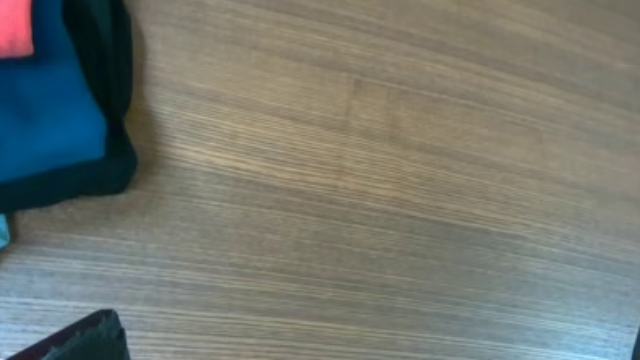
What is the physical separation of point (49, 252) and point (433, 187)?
0.787 feet

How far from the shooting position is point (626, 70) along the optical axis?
1.601 ft

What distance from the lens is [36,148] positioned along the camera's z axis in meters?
0.246

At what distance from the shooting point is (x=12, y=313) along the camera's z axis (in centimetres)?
28.6

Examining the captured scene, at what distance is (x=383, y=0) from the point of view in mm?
437

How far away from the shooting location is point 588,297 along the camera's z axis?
0.374 metres

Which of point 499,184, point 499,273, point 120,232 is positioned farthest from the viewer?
point 499,184

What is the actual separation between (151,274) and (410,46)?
0.261m

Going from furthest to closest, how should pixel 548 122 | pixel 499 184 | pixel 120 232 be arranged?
pixel 548 122
pixel 499 184
pixel 120 232

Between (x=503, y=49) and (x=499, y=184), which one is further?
(x=503, y=49)

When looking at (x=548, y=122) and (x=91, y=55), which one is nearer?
(x=91, y=55)

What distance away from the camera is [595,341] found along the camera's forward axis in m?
0.360

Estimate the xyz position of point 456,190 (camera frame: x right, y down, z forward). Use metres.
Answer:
(0.101, 0.008, 0.380)

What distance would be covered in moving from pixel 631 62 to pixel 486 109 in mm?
204

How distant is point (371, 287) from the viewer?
337 mm

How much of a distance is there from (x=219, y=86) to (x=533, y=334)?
27.4cm

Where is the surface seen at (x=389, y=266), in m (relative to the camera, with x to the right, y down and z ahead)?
(0.046, 0.056, 0.345)

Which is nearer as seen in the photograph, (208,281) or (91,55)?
(91,55)

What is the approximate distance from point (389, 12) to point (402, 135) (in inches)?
4.62

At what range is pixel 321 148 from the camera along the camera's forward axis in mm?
367

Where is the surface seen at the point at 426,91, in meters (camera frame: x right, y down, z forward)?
(0.086, -0.071, 0.411)

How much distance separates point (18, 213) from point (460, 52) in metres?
0.337

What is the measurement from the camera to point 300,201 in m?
0.347
